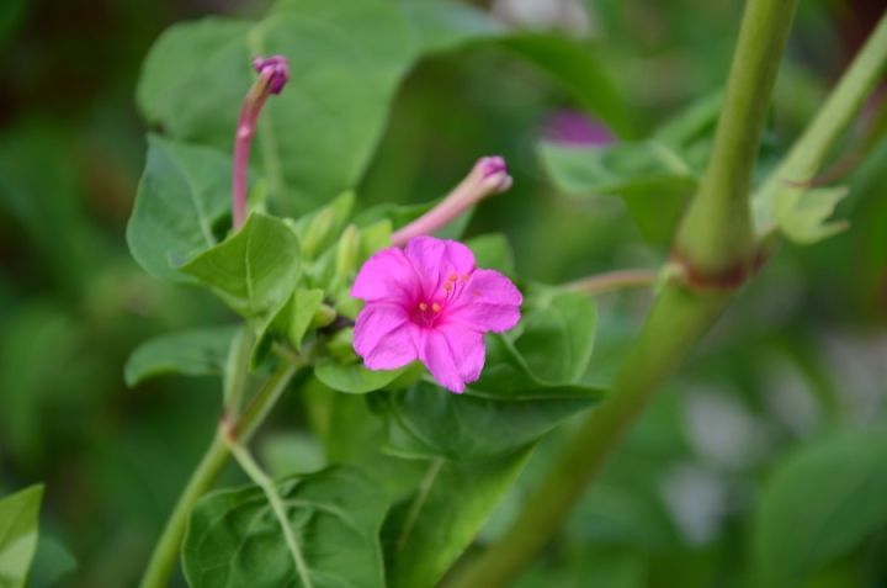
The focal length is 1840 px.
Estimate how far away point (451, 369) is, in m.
0.256
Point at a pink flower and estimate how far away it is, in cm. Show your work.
Pixel: (431, 310)
Edges: (351, 295), (519, 316)
Size in the image = √((519 - 351)² + (316 - 295)²) = 169 px
Physical size ≈ 2.4 cm
Distance from the camera = focal length × physical size / size in the image = 1840 × 2.4 / 169 = 26.1 cm
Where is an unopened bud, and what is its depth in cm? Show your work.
Pixel: (460, 199)
Edges: (394, 244), (506, 164)
Size in the image = √((506 - 394)² + (244 - 164)²) = 138 px
Physical size ≈ 2.1 cm
Distance from the camera = focal length × physical size / size in the image = 1840 × 2.1 / 138 = 28.0 cm
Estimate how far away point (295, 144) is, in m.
0.340
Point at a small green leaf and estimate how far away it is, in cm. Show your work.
Pixel: (476, 418)
Edges: (389, 428), (601, 396)
Size in the image = √((601 - 389)² + (428 - 396)²) = 214 px
Physical size ≈ 3.2 cm
Distance from the camera = focal length × physical size / size in the image = 1840 × 3.2 / 214 = 27.5 cm
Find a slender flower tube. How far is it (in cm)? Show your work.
Pixel: (248, 125)
Edges: (234, 229), (272, 56)
Size in the image = √((272 - 234)² + (229 - 56)²) = 177 px
Physical size ≈ 2.7 cm
Distance from the camera = focal length × physical size / size in the image = 1840 × 2.7 / 177 = 28.1 cm
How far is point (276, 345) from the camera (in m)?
0.278
